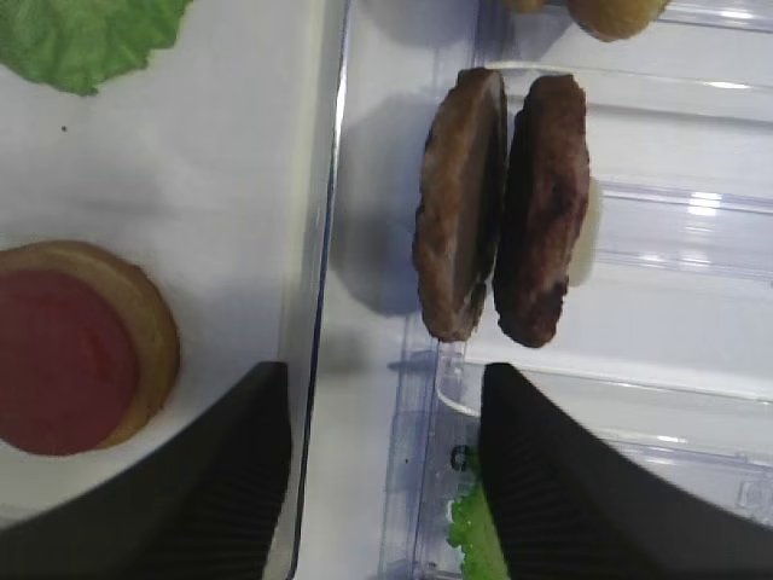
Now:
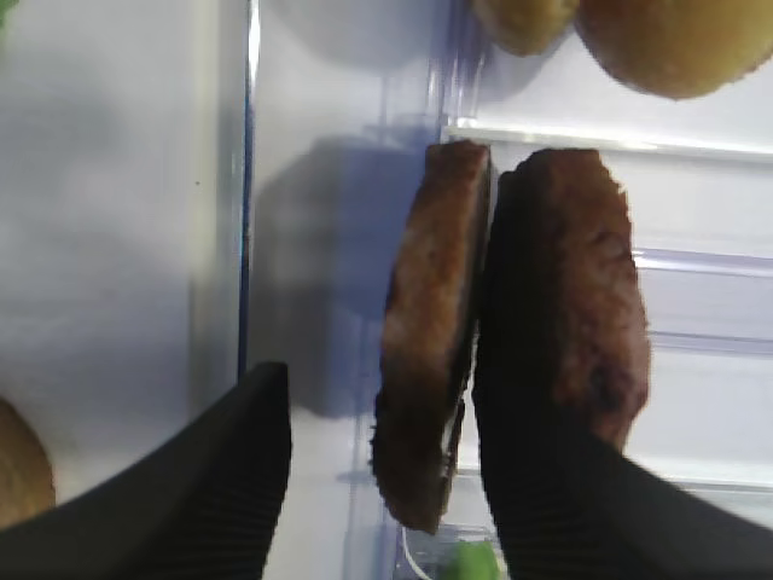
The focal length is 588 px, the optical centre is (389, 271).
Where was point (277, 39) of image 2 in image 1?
[362, 26]
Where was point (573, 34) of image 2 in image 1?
[576, 22]
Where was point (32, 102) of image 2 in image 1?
[194, 68]
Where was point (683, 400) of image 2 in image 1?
[671, 315]
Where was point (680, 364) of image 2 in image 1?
[668, 284]
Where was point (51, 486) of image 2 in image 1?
[178, 351]
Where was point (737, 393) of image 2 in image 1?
[718, 312]
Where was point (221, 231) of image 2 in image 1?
[314, 163]
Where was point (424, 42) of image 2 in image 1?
[466, 28]
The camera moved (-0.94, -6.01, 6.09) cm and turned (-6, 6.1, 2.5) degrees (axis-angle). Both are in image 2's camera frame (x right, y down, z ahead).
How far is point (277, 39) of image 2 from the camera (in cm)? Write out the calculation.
Same point in image 1: (362, 26)
Lens distortion: small
Without the rotation = (362, 26) rotated by (6, -6.1, -2.5) degrees = (283, -50)
Disparity in y = -50 - 39 = -89 px
Pixels from centre = -50 - 271 = -321 px
Depth = (focal length * move down - pixels from centre * move ahead) / disparity = (588 * (-6.01) - (-321) * 6.09) / (-89) = (-3533.88 - (-1954.89)) / (-89) = -1578.99 / (-89) = 17.7 cm
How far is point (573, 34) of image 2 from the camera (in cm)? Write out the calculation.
Same point in image 1: (576, 22)
Lens distortion: small
Without the rotation = (576, 22) rotated by (6, -6.1, -2.5) degrees = (504, -53)
Disparity in y = -53 - 34 = -87 px
Pixels from centre = -53 - 271 = -324 px
Depth = (focal length * move down - pixels from centre * move ahead) / disparity = (588 * (-6.01) - (-324) * 6.09) / (-87) = (-3533.88 - (-1973.16)) / (-87) = -1560.72 / (-87) = 17.9 cm
